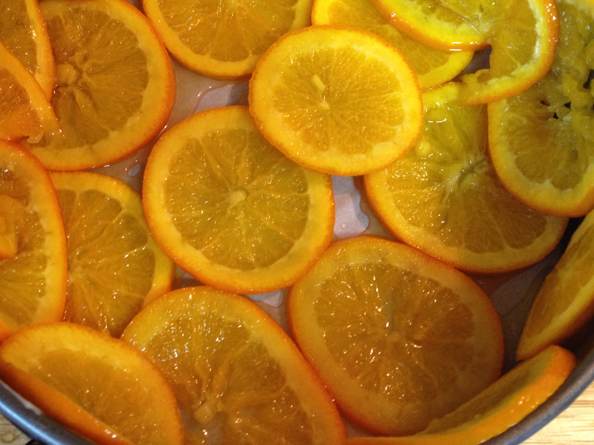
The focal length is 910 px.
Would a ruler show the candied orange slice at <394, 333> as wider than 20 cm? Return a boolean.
False
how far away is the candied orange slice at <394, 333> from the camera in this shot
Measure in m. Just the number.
0.295
